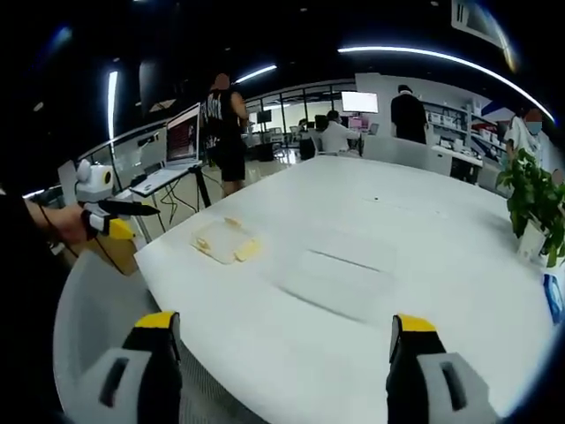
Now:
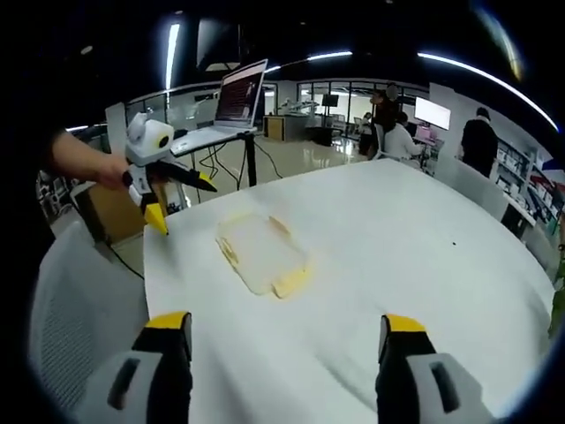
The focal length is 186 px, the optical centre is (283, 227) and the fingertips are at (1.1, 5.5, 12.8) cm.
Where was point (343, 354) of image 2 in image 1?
[293, 282]
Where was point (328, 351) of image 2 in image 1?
[283, 283]
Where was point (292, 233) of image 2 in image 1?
[243, 224]
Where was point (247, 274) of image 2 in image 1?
[217, 254]
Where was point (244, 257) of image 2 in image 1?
[214, 246]
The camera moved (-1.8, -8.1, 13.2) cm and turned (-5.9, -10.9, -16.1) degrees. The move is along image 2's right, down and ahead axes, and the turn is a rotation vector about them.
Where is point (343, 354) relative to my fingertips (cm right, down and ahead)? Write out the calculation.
In image 1: (293, 282)
Lens distortion: too large to triangulate
Depth by eye: about 17.0 cm
Right of the camera: about 7.0 cm
Down from the camera: about 14.7 cm
From the fingertips = (right, down, depth) - fingertips = (7.0, 14.7, 17.0) - (1.1, 5.5, 12.8) = (5.9, 9.2, 4.2) cm
Between the fingers? no
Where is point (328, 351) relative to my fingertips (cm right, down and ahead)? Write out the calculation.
In image 1: (283, 283)
Lens distortion: too large to triangulate
Depth by eye: about 17.5 cm
Right of the camera: about 5.2 cm
Down from the camera: about 14.2 cm
From the fingertips = (right, down, depth) - fingertips = (5.2, 14.2, 17.5) - (1.1, 5.5, 12.8) = (4.1, 8.7, 4.7) cm
Between the fingers? no
